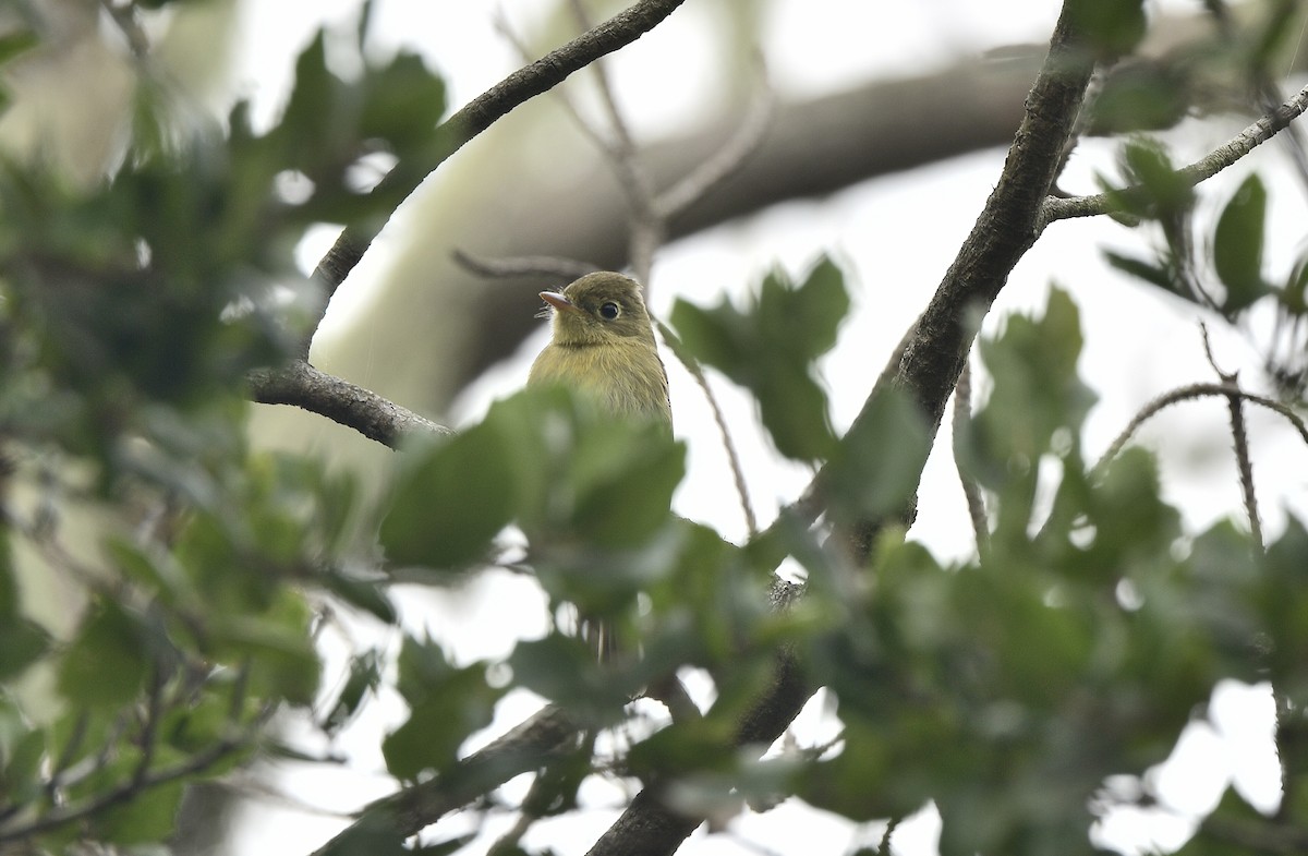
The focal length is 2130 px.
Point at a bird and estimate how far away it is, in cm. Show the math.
Pixel: (606, 370)
Edges: (602, 272), (609, 660)
Apparent span = sqrt((609 - 602)^2 + (660 - 272)^2) = 388 px
True span ≈ 12.5 cm
Distance = focal length * true span / apparent span = 2130 * 12.5 / 388 = 68.6 cm
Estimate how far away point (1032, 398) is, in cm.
24.1
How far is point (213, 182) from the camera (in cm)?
21.5
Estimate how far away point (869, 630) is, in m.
0.222
